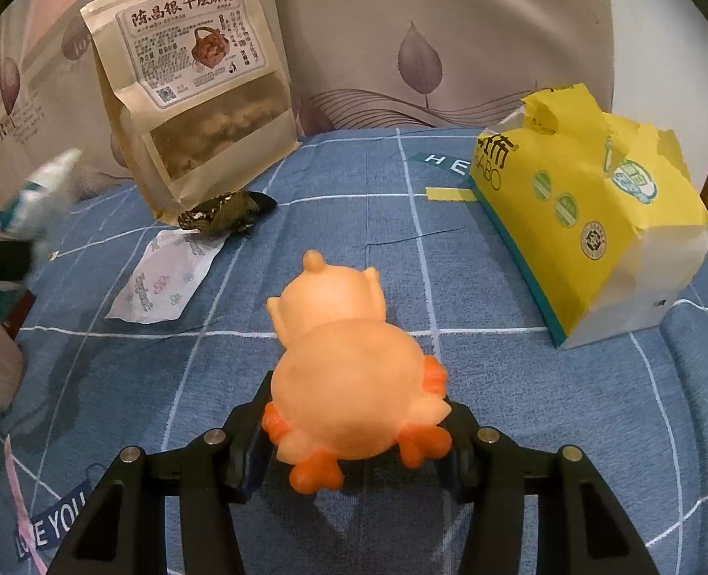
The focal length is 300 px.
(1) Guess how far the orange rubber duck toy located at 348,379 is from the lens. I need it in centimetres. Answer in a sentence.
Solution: Measured from the camera, the orange rubber duck toy located at 348,379 is 7.5 centimetres away.
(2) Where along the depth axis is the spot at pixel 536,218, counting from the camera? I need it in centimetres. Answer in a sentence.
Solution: The spot at pixel 536,218 is at a depth of 13.2 centimetres.
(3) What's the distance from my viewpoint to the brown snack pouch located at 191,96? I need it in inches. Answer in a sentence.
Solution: The distance from the camera to the brown snack pouch located at 191,96 is 7.3 inches.
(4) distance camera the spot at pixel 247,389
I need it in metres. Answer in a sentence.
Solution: From the viewpoint of this photo, the spot at pixel 247,389 is 0.126 metres away.
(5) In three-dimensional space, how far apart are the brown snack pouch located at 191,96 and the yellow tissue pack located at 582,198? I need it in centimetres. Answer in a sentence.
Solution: The distance separating the brown snack pouch located at 191,96 and the yellow tissue pack located at 582,198 is roughly 27.4 centimetres.
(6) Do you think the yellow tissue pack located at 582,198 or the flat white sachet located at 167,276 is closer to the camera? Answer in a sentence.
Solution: In this photo, of the yellow tissue pack located at 582,198 and the flat white sachet located at 167,276, the one closer to the camera is the yellow tissue pack.
